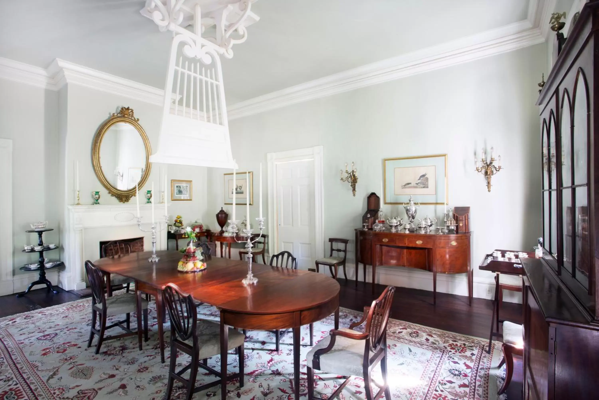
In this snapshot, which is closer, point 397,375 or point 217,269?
point 397,375

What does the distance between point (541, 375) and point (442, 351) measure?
1.62 m

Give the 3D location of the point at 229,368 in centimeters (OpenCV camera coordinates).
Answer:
(-59, 142, 252)

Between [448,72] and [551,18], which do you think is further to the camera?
[448,72]

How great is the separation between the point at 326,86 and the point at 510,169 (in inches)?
121

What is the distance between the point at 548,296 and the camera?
125 centimetres

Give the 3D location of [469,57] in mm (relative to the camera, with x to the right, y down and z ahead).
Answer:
(2302, -1934, 4062)

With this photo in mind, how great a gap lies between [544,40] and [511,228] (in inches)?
90.4

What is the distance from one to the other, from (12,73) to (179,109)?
242cm

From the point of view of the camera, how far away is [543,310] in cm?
111

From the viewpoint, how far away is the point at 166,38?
3.98 m

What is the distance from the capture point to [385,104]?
4734 millimetres

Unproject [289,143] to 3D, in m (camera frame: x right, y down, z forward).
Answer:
(-0.20, -1.10, 5.84)

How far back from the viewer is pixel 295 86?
5.54 metres

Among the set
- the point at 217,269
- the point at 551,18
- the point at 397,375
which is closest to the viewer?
the point at 551,18

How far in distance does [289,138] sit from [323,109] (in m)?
0.90

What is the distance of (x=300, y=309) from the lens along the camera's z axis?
1944mm

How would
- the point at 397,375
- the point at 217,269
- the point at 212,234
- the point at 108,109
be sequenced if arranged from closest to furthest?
the point at 397,375 → the point at 217,269 → the point at 108,109 → the point at 212,234

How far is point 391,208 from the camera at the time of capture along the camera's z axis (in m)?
4.69

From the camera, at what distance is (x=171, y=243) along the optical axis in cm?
660

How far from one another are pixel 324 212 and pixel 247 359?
3.10m

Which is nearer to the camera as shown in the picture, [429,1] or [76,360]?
[76,360]

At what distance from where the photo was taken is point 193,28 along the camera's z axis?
3375 mm
